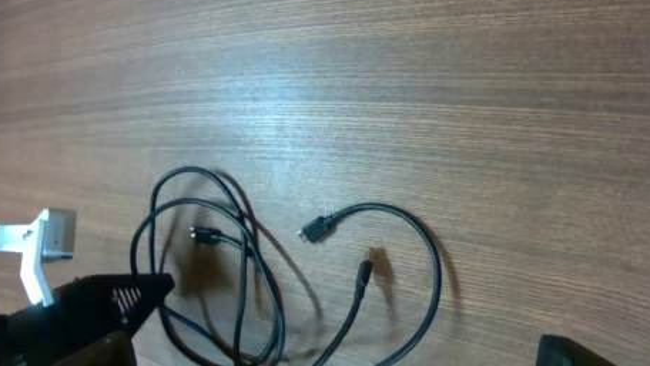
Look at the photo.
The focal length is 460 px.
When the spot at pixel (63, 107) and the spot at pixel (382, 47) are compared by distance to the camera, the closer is the spot at pixel (382, 47).
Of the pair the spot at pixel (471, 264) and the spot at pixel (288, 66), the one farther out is the spot at pixel (288, 66).
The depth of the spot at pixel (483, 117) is 33 centimeters.
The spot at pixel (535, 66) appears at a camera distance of 31 centimeters.
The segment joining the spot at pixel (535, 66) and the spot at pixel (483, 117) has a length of 5 centimeters.
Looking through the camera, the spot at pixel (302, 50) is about 41 centimeters away.
